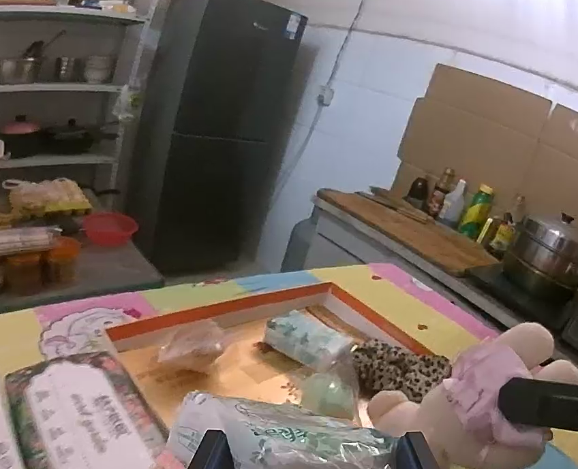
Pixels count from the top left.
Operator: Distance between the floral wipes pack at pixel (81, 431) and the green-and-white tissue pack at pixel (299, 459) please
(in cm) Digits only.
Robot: 16.4
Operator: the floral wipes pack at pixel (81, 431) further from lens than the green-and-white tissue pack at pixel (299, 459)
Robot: Yes
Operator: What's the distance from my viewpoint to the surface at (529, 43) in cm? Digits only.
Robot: 138.2
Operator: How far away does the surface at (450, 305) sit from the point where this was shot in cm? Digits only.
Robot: 65.8
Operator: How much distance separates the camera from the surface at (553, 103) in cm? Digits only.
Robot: 132.4
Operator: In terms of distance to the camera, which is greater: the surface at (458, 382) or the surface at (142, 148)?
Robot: surface at (142, 148)
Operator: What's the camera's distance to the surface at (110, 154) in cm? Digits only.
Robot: 189.5
